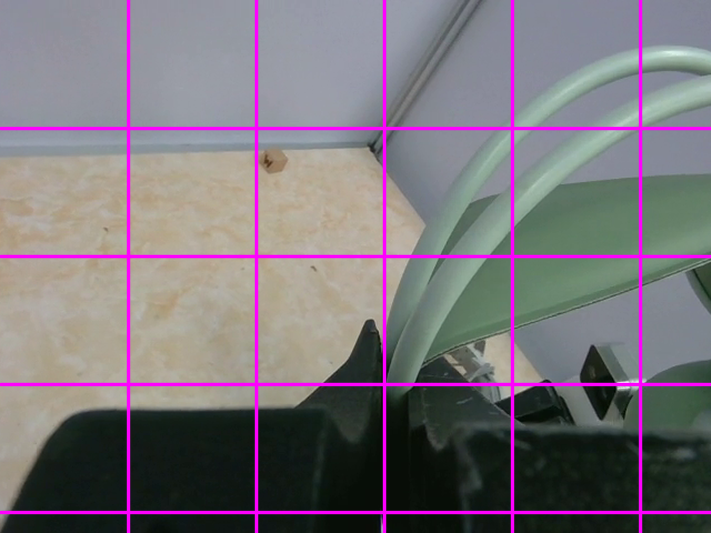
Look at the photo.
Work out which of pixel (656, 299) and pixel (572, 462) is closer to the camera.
Pixel (572, 462).
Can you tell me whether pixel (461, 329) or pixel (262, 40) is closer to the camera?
Pixel (461, 329).
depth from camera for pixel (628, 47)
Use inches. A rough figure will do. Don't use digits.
Twenty-seven inches.
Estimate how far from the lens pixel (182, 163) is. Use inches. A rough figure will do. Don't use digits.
Thirty inches.
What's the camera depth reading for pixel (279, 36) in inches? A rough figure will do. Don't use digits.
Twenty-eight inches.
